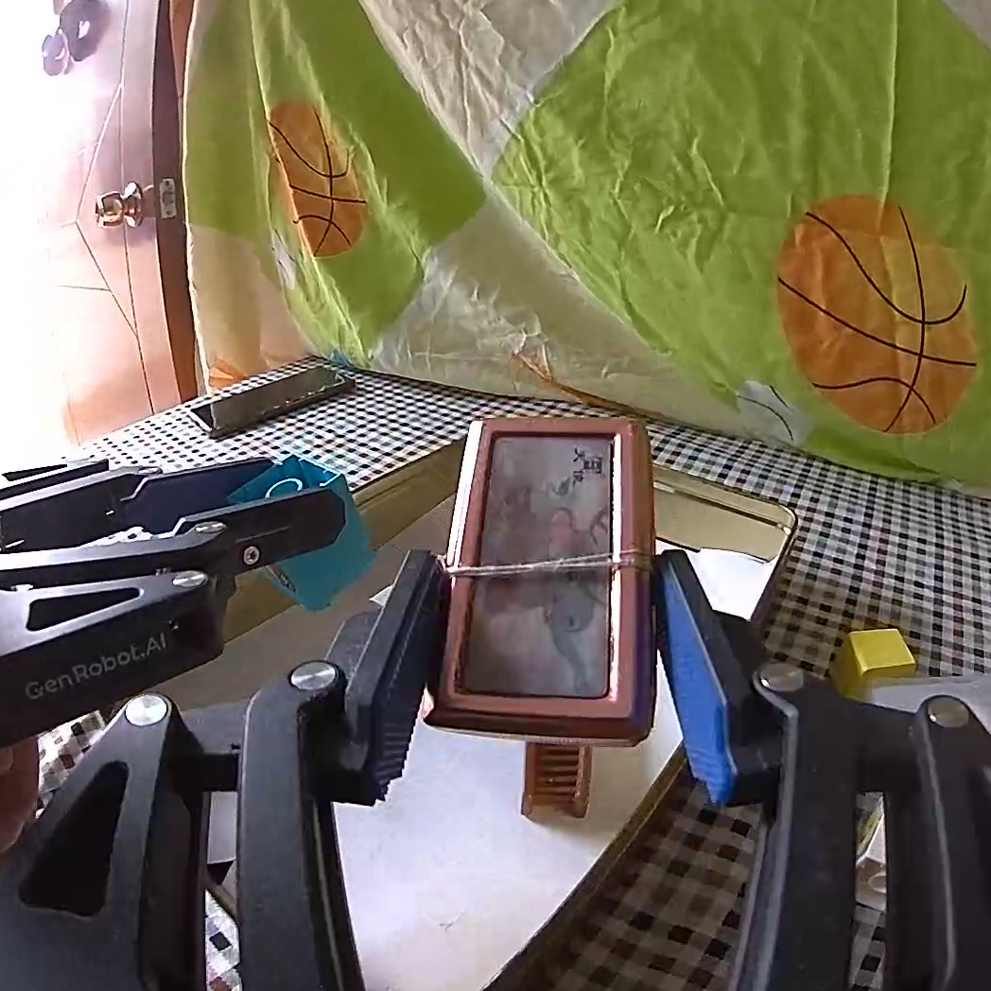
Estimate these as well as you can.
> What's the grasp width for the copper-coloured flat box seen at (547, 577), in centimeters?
Something like 4.0cm.
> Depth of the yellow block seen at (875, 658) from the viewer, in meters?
It's about 0.205m away.
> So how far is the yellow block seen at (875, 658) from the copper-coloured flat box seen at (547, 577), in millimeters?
About 186mm, straight-line.
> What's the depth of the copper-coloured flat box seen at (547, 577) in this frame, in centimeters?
Depth: 10.9cm.
